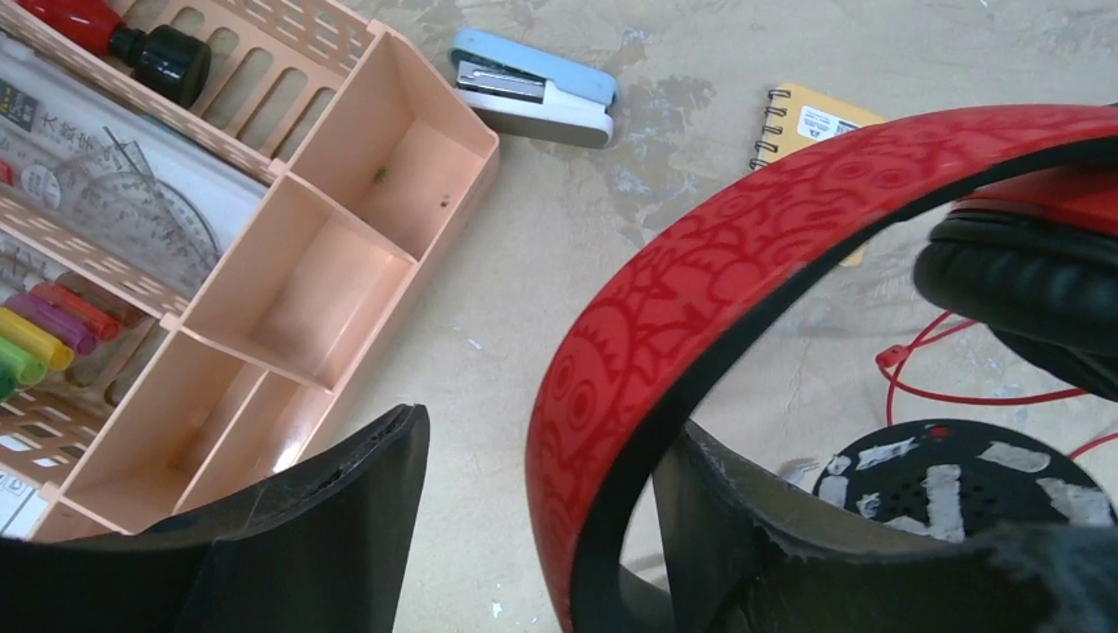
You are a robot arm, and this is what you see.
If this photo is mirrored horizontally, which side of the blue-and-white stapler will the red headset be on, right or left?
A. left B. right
A

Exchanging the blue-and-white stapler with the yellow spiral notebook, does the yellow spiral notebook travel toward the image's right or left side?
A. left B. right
A

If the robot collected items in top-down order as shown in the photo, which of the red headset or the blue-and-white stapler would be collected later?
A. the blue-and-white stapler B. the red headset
B

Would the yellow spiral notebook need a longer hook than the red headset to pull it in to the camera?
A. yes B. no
A

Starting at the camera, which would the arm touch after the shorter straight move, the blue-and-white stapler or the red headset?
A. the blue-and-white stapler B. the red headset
B

